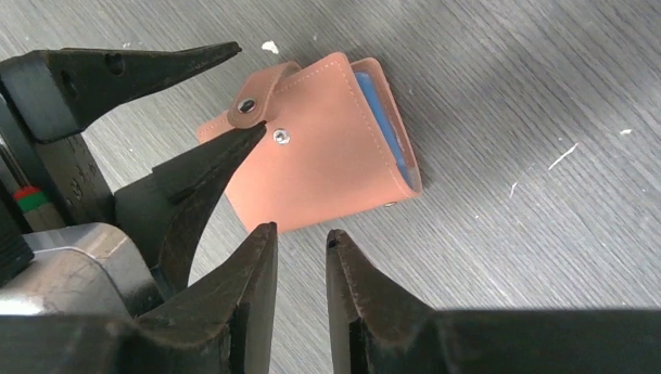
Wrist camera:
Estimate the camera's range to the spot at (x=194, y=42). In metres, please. Approx. 0.268 m
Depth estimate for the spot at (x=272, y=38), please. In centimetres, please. Approx. 24.7 cm
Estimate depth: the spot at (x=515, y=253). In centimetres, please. Approx. 23.4 cm
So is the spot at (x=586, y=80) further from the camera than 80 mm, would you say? Yes
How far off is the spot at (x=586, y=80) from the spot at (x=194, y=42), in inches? Approx. 7.9 in
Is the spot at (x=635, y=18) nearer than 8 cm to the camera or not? No
